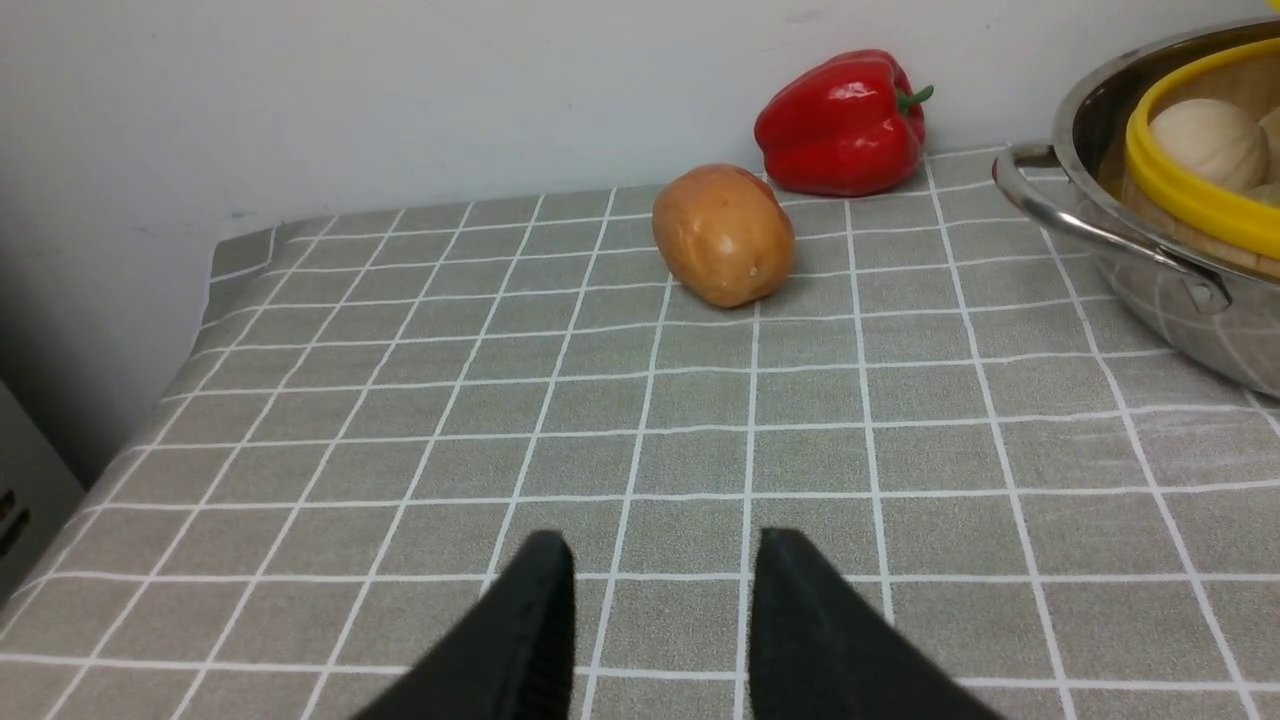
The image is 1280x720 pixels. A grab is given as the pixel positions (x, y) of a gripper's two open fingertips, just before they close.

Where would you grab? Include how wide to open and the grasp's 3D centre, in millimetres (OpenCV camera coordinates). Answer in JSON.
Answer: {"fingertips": [[639, 265], [807, 225]], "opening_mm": 85, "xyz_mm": [39, -62, 442]}

